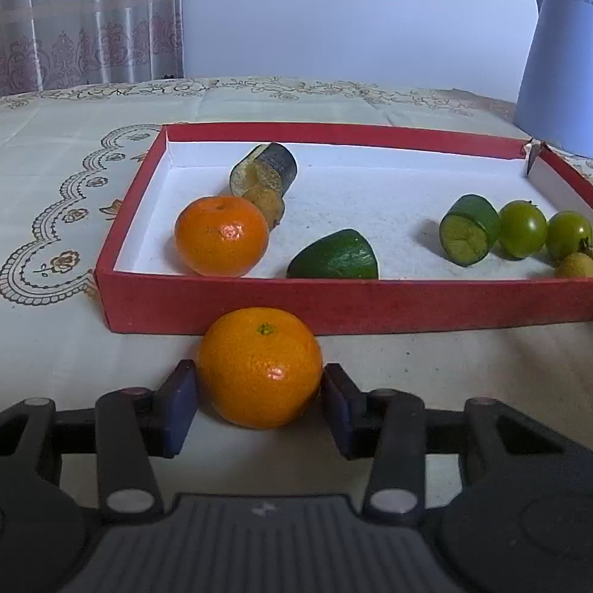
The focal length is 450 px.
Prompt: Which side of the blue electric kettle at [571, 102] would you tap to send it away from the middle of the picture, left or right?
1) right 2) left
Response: 2) left

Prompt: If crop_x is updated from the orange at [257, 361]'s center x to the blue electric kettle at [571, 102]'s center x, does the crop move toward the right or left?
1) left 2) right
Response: 2) right

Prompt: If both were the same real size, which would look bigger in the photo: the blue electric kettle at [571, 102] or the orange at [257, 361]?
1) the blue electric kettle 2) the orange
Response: 2) the orange

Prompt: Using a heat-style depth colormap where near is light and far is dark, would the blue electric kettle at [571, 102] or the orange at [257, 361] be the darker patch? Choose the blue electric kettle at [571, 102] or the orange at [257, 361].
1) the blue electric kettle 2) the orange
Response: 1) the blue electric kettle

